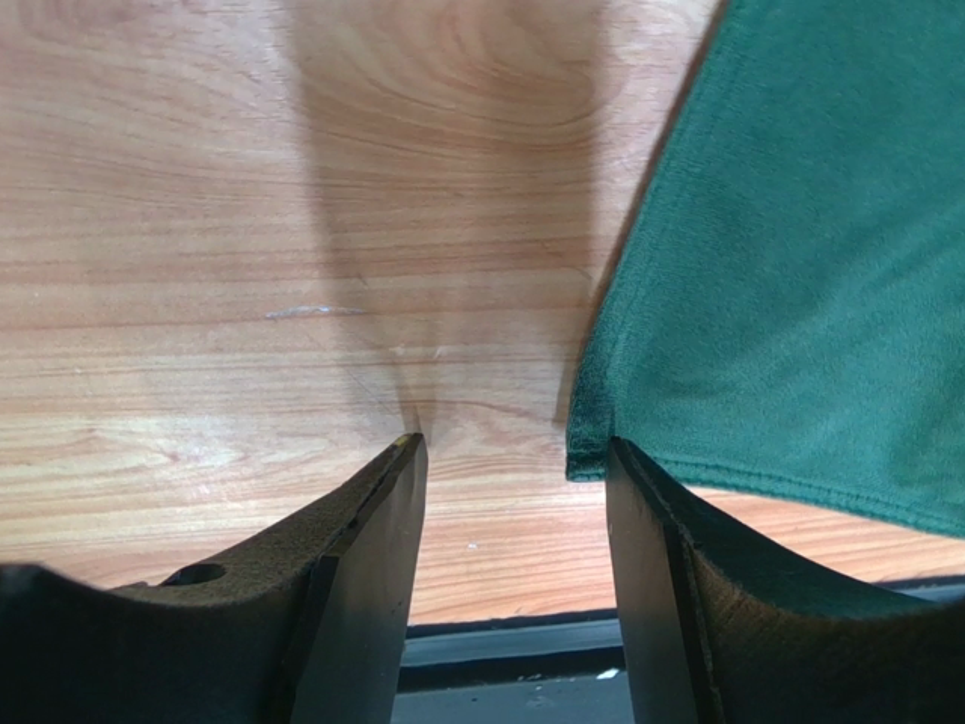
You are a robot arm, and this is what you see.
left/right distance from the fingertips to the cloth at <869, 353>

0.082 m to the right

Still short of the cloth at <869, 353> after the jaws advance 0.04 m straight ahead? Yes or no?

no

